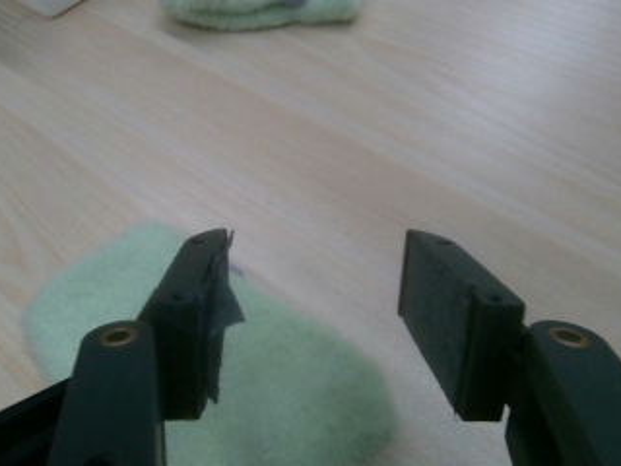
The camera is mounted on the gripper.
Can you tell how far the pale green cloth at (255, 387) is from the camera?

13.1 centimetres

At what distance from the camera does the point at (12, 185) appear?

17.6 centimetres

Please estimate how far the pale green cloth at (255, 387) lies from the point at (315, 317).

3.0 centimetres

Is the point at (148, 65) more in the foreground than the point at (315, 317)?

no

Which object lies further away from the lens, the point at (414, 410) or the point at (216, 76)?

the point at (216, 76)

